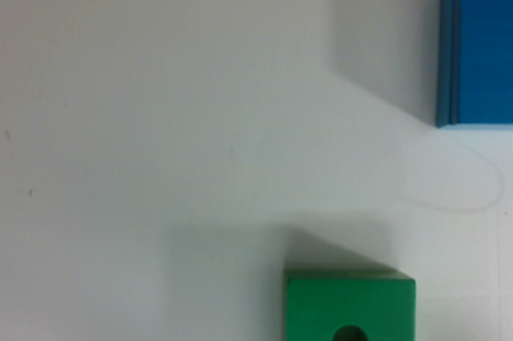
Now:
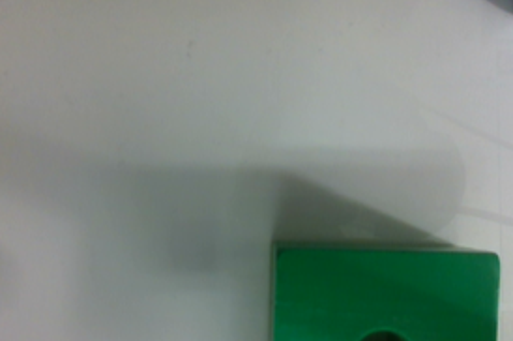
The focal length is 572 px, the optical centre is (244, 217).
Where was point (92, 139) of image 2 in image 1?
[172, 208]
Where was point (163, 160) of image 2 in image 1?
[216, 220]
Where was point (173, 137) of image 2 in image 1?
[221, 206]
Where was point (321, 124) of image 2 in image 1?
[313, 196]
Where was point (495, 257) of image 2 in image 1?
[413, 281]
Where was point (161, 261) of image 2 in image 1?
[215, 282]
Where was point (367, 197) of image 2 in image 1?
[343, 241]
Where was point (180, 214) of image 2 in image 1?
[227, 253]
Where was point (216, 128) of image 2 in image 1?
[248, 200]
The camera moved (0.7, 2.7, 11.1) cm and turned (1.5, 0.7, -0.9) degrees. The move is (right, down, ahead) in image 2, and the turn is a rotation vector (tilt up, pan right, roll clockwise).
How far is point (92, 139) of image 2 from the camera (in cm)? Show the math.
Same point in image 1: (172, 208)
Lens distortion: small
Without the rotation = (172, 208) rotated by (-1.5, -0.7, 0.9) degrees = (165, 222)
Disparity in y = 222 - 139 = 83 px
Pixels from centre = 222 - 217 = 5 px
Depth = (focal length * move down - pixels from centre * move ahead) / disparity = (572 * 2.7 - 5 * 11.1) / 83 = (1544.4 - 55.5) / 83 = 1488.9 / 83 = 17.9 cm
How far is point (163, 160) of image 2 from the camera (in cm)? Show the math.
Same point in image 1: (216, 220)
Lens distortion: small
Without the rotation = (216, 220) rotated by (-1.5, -0.7, 0.9) degrees = (209, 234)
Disparity in y = 234 - 160 = 74 px
Pixels from centre = 234 - 217 = 17 px
Depth = (focal length * move down - pixels from centre * move ahead) / disparity = (572 * 2.7 - 17 * 11.1) / 74 = (1544.4 - 188.7) / 74 = 1355.7 / 74 = 18.3 cm
